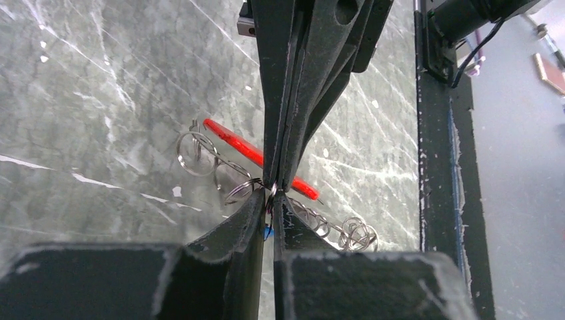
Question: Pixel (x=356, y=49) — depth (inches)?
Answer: 5.7

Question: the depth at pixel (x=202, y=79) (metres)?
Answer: 0.239

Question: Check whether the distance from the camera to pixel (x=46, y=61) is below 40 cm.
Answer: Yes

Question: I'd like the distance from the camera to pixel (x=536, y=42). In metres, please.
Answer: 0.707

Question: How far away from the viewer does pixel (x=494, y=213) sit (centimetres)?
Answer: 38.9

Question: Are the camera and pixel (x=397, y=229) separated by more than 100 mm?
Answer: Yes

